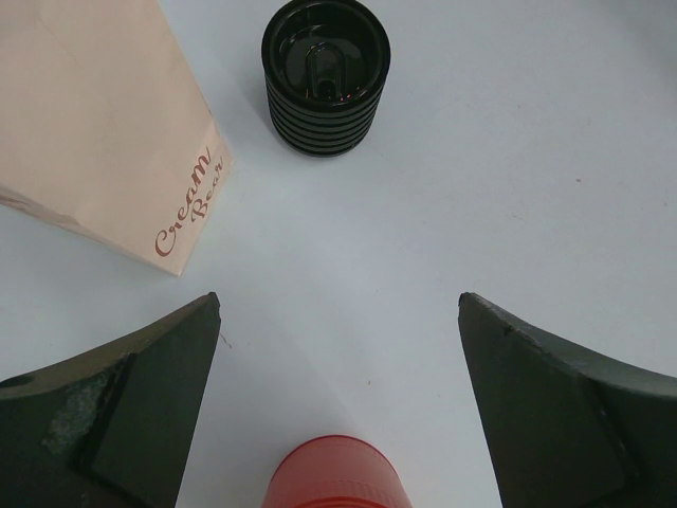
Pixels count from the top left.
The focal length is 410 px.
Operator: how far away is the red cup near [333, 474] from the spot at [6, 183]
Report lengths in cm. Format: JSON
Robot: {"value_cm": 20.5}
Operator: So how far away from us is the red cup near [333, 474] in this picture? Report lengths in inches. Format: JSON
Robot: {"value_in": 8.9}
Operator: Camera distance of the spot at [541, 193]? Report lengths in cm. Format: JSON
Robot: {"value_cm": 36.3}
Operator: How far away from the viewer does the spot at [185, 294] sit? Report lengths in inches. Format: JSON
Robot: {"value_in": 13.1}
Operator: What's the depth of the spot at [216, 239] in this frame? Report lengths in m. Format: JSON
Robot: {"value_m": 0.344}
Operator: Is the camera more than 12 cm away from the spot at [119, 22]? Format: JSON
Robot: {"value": true}
